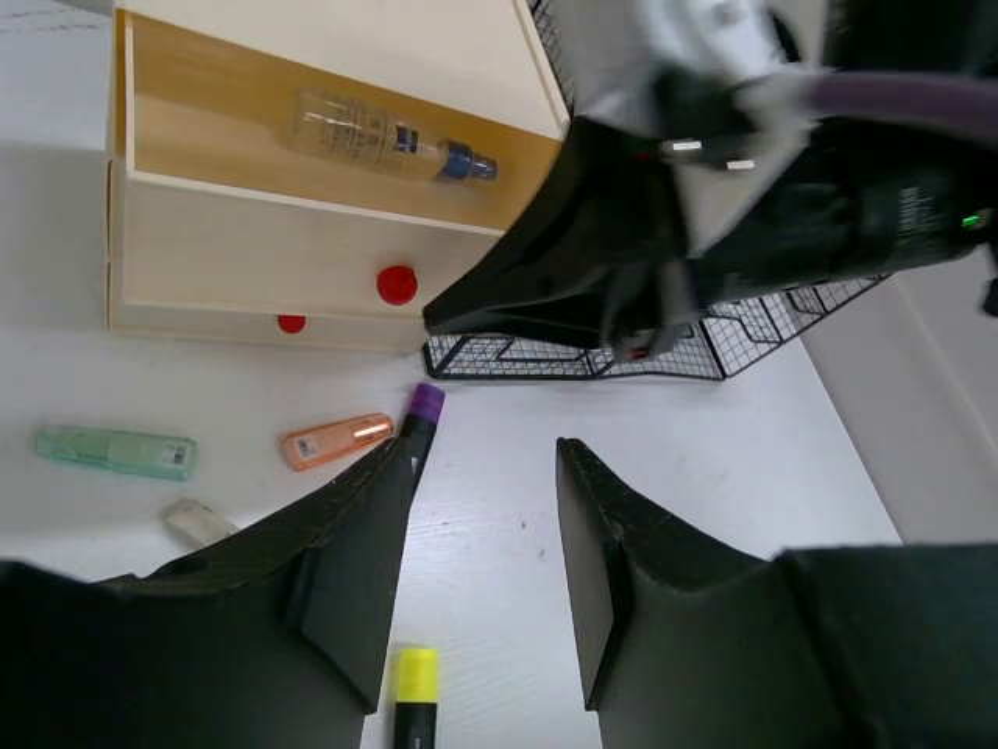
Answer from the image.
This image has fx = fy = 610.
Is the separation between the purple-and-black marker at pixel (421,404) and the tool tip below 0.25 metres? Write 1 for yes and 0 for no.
0
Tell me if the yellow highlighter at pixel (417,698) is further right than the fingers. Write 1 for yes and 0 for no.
0
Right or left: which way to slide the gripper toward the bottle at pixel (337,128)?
Left.
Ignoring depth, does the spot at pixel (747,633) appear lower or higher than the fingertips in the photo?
Lower.
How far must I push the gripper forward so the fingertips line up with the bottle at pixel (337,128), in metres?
Around 0.210 metres.
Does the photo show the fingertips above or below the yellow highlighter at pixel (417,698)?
Above.
